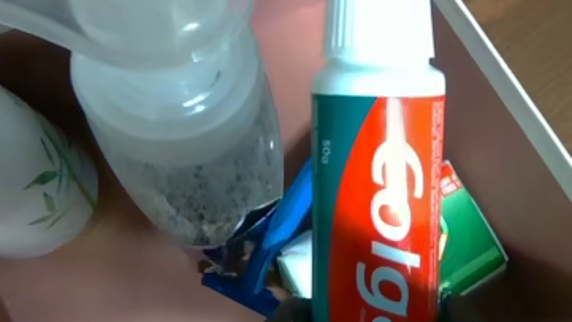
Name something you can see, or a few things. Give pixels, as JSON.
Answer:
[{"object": "clear pump bottle", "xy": [175, 126]}]

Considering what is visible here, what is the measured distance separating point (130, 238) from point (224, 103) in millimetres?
132

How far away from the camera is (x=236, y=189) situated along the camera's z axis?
0.445 ft

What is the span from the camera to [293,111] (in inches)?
9.73

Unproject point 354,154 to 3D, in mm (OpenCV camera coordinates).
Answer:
(10, -1, 74)

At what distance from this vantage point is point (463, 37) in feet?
0.564

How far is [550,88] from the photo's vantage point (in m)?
0.264

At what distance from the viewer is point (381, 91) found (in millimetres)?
72

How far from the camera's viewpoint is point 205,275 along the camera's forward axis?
0.217 metres

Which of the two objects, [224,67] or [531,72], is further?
[531,72]

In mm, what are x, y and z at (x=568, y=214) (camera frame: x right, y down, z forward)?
(99, 19, 169)

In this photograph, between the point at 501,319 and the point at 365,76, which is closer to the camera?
the point at 365,76

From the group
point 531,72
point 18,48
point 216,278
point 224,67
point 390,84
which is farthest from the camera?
point 531,72

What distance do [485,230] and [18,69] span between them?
0.191m

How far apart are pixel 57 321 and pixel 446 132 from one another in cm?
17.6

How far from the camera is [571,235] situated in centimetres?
17.3

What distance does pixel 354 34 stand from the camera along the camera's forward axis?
2.92 inches
